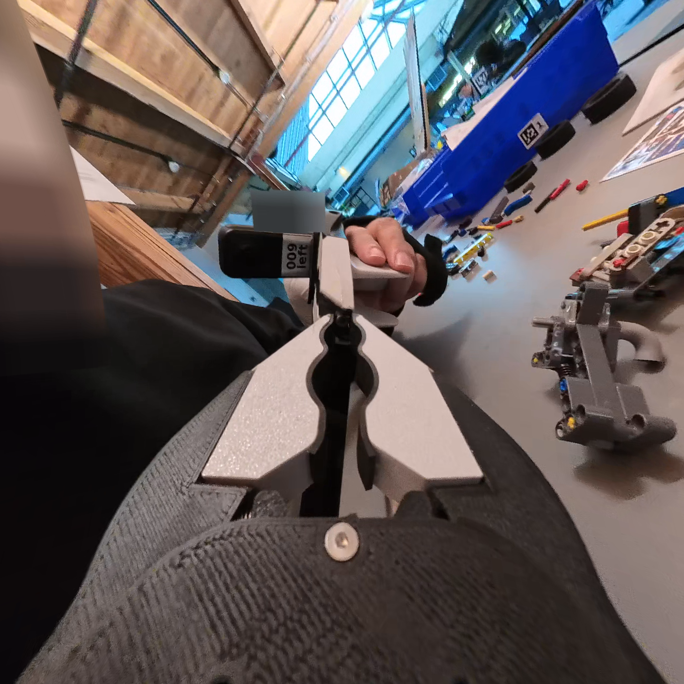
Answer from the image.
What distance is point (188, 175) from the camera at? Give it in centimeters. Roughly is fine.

438 centimeters

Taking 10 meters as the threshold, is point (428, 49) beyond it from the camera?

nope

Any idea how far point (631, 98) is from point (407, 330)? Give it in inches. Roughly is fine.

14 inches

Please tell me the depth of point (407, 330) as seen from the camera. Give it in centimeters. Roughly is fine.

37 centimeters

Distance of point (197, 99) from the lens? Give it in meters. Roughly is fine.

3.59 meters

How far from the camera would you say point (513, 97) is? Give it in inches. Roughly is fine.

17 inches

